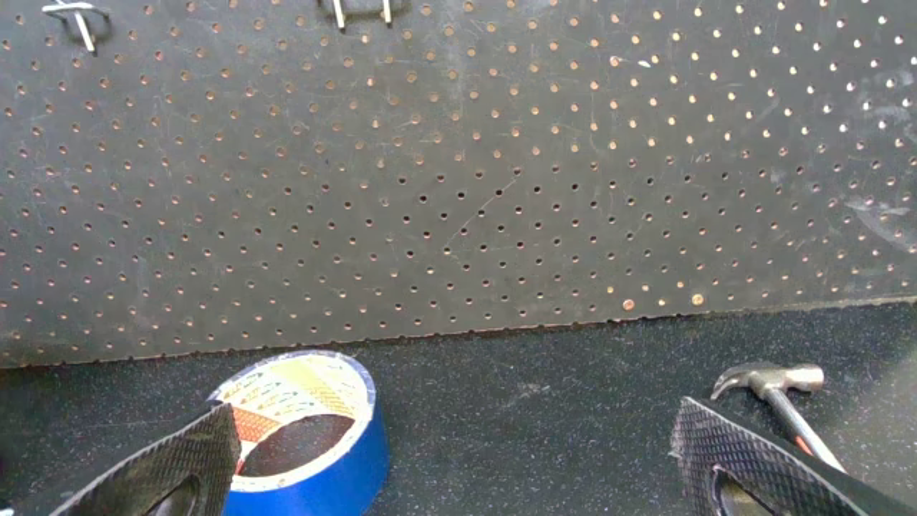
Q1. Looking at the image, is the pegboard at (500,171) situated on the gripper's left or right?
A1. right

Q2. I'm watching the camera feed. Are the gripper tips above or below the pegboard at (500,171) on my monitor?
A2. below

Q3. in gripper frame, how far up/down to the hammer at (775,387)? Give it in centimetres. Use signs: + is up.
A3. -12.0

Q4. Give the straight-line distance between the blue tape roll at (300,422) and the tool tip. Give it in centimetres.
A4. 22.8

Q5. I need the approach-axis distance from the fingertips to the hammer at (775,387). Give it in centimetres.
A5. 13.6

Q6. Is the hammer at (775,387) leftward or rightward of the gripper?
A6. right

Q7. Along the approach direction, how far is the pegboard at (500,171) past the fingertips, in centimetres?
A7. 23.0

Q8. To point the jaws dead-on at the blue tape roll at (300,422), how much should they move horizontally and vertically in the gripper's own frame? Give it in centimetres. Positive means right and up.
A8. [-10.1, -15.3]

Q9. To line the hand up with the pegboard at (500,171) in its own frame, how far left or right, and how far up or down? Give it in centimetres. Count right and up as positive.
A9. [2.5, -2.1]

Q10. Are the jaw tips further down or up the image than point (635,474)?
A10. up

